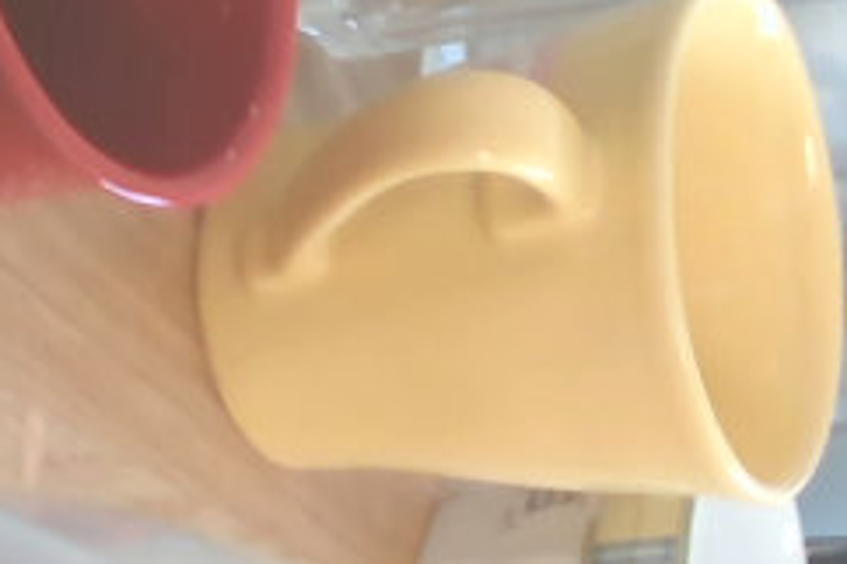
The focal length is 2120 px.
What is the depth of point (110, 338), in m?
0.438
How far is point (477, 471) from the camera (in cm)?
43.9
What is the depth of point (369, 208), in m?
0.417
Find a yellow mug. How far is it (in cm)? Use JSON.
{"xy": [516, 282], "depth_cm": 39.8}
